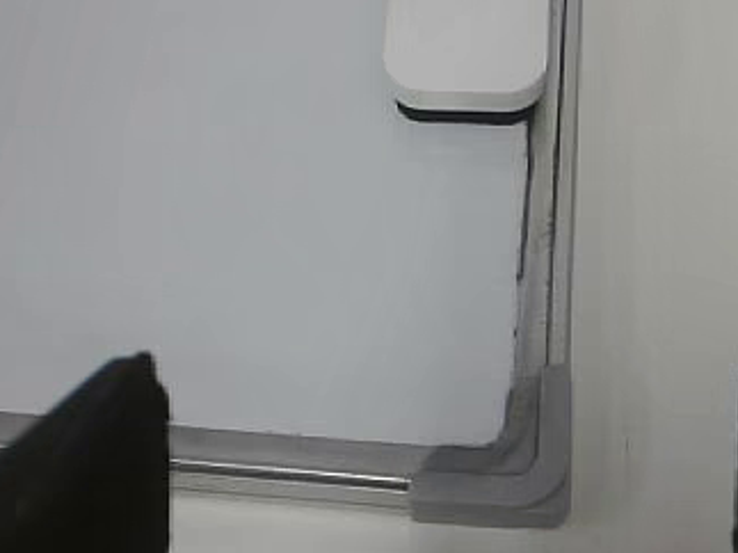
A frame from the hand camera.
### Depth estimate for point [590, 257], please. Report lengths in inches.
It's about 15.0 inches away.

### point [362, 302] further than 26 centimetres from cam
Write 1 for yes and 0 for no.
1

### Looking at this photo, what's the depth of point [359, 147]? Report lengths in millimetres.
Somewhere near 408 millimetres.

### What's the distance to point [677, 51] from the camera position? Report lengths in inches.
I'd estimate 16.9 inches.

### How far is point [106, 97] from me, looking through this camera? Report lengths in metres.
About 0.435 metres.

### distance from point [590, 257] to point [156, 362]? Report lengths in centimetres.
14.8 centimetres

